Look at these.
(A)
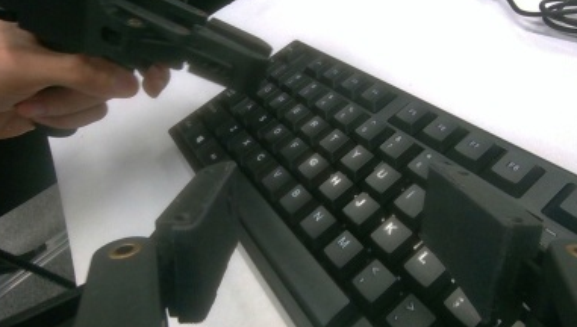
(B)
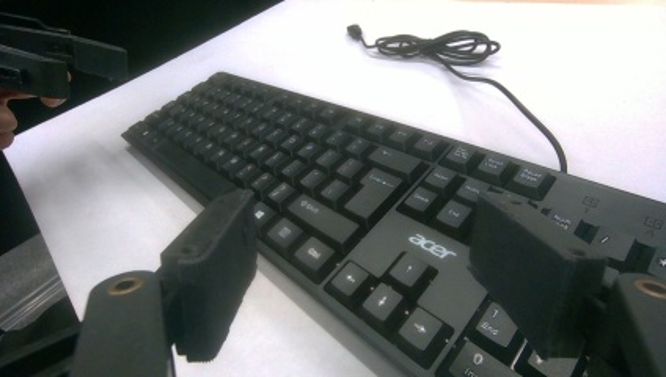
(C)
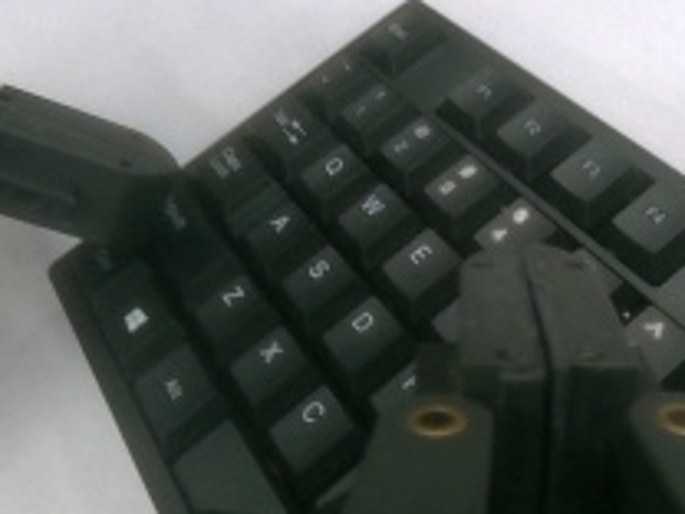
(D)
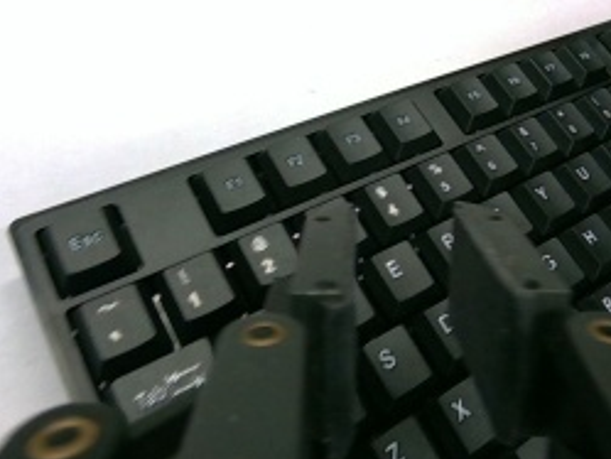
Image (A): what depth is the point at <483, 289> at Around 70 mm.
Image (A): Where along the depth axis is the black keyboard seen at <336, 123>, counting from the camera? Around 194 mm.
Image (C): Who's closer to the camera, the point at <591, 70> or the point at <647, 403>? The point at <647, 403>.
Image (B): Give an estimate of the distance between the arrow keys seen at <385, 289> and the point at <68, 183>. Around 326 mm.
